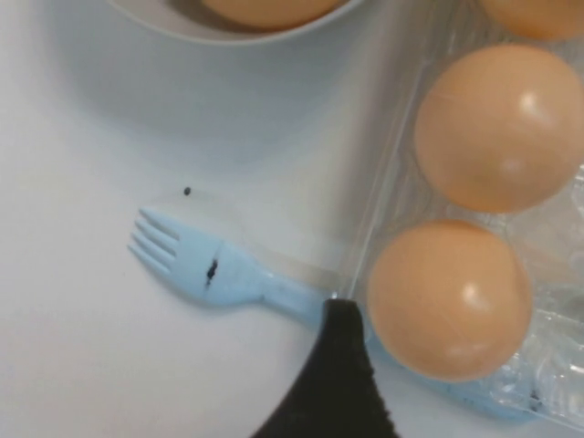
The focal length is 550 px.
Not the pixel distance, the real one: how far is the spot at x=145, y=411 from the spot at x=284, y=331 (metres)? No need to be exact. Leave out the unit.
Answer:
0.08
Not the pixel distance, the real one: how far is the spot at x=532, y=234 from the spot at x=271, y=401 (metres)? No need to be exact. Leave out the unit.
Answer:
0.12
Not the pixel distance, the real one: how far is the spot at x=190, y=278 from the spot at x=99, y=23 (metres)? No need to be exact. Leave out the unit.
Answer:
0.10
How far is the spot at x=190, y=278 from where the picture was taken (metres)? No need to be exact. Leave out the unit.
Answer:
0.21
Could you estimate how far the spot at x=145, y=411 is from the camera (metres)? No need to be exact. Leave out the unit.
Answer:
0.24
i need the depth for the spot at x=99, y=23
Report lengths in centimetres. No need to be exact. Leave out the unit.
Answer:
21
